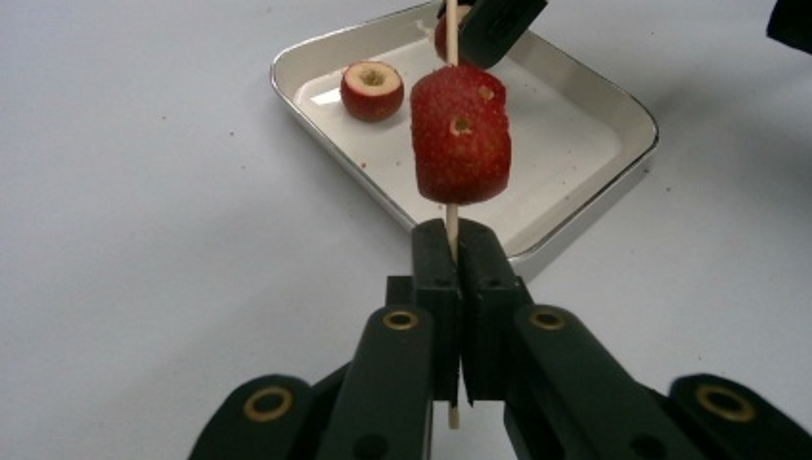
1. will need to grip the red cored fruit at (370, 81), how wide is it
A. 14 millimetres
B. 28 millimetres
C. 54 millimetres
B.
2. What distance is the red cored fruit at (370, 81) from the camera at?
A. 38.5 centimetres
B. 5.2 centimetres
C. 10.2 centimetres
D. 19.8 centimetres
D.
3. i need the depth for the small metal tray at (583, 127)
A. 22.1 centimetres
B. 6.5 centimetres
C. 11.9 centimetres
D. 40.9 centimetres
A.
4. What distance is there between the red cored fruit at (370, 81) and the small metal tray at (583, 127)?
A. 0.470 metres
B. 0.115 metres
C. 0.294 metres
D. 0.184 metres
B.
